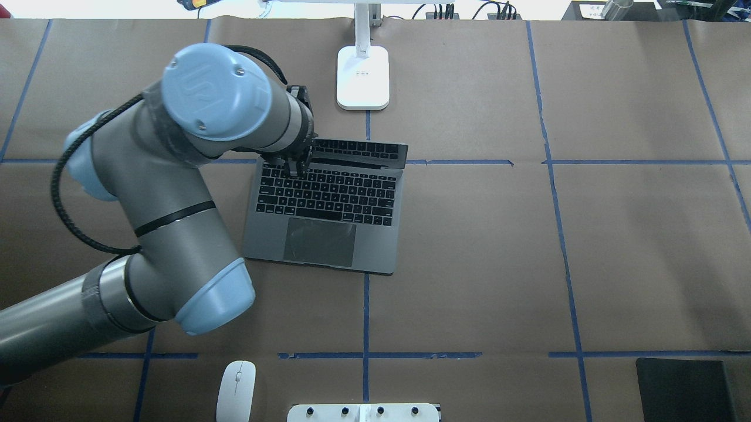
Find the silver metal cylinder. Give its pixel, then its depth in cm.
(614, 10), 107.6 cm
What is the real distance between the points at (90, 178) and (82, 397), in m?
0.576
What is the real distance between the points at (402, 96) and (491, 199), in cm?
31.9
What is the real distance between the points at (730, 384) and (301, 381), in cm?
77.2
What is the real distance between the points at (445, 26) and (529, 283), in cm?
66.0
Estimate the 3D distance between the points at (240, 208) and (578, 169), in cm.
73.0
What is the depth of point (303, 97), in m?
0.568
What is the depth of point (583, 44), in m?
1.021
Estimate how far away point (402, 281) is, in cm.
80.5
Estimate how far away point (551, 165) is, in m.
0.897
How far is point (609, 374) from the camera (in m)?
0.748
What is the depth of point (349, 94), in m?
0.934
